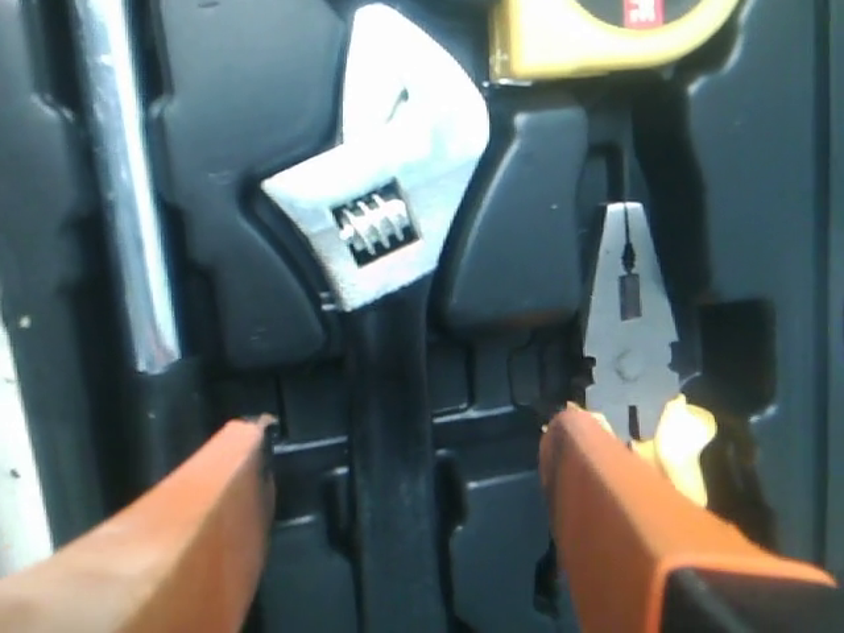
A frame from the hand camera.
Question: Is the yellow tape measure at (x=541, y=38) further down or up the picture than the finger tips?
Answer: up

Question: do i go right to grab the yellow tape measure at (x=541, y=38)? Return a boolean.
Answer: true

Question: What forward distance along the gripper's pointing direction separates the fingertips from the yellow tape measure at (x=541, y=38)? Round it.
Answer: ~2 inches

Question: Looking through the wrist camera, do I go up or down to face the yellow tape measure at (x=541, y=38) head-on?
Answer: up

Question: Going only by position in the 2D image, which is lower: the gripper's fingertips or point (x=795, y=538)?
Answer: point (x=795, y=538)

